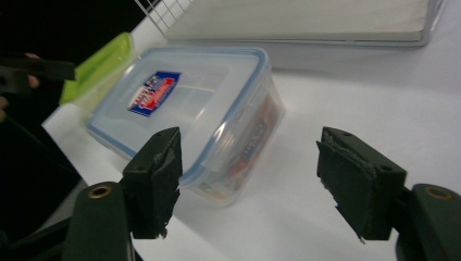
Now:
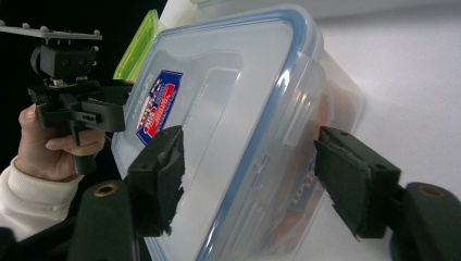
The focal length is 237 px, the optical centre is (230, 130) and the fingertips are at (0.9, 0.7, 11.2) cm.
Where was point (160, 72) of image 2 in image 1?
[156, 71]
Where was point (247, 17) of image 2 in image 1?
[230, 50]
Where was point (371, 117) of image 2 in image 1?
[287, 119]
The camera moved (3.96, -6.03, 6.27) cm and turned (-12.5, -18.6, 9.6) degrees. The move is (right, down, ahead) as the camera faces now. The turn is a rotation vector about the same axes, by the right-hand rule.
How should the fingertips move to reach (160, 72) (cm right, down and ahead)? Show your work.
In image 1: (156, 71)
Lens distortion: small
With the camera's turn undone = (156, 71) rotated by (12.5, 18.6, -9.6) degrees = (219, 24)
Disparity in x = 219 − 160 = 59 px
Pixels from centre = 219 − 230 = -11 px
Depth = (focal length × move right − pixels from centre × move ahead) ÷ disparity = (237 × 3.96 − (-11) × 6.27) ÷ 59 = (938.52 − (-68.97)) ÷ 59 = 1007.49 ÷ 59 = 17.1 cm
Right of the camera = (x − centre x) × depth ÷ focal length = (160 − 230) × 17.1 ÷ 237 = -5.1 cm
Down from the camera = (y − centre y) × depth ÷ focal length = (72 − 130) × 17.1 ÷ 237 = -4.2 cm
Offset = (right, down, depth) − fingertips = (-5.1, -4.2, 17.1) − (0.9, 0.7, 11.2) = (-6.0, -4.9, 5.9) cm
Is that point where the fingertips would close? no
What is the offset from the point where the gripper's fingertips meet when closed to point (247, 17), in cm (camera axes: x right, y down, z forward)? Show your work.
In image 1: (230, 50)
Lens distortion: small
With the camera's turn undone = (230, 50) rotated by (12.5, 18.6, -9.6) degrees = (293, -25)
Disparity in x = 293 − 247 = 46 px
Pixels from centre = 293 − 230 = 63 px
Depth = (focal length × move right − pixels from centre × move ahead) ÷ disparity = (237 × 3.96 − 63 × 6.27) ÷ 46 = (938.52 − 395.01) ÷ 46 = 543.51 ÷ 46 = 11.8 cm
Right of the camera = (x − centre x) × depth ÷ focal length = (247 − 230) × 11.8 ÷ 237 = 0.8 cm
Down from the camera = (y − centre y) × depth ÷ focal length = (17 − 130) × 11.8 ÷ 237 = -5.6 cm
Offset = (right, down, depth) − fingertips = (0.8, -5.6, 11.8) − (0.9, 0.7, 11.2) = (-0.1, -6.3, 0.6) cm
Is that point where the fingertips would close? no
